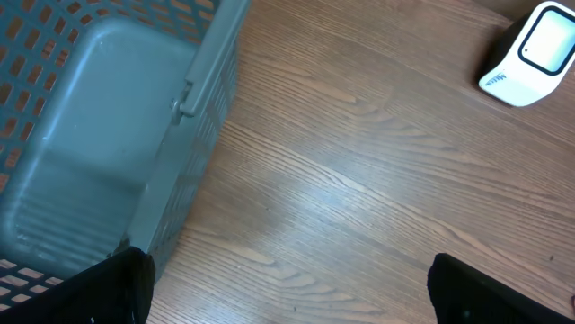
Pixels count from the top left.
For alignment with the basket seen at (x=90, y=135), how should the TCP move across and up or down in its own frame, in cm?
left 29.3 centimetres, then down 7.9 centimetres
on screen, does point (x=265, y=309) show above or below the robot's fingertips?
below
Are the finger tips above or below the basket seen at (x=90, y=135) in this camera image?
below
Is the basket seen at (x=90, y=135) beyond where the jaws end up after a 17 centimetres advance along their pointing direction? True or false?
true
